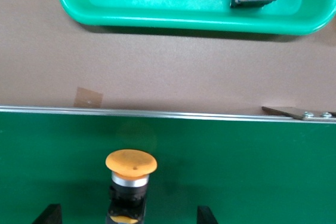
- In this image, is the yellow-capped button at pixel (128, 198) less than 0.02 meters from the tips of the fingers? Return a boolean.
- True
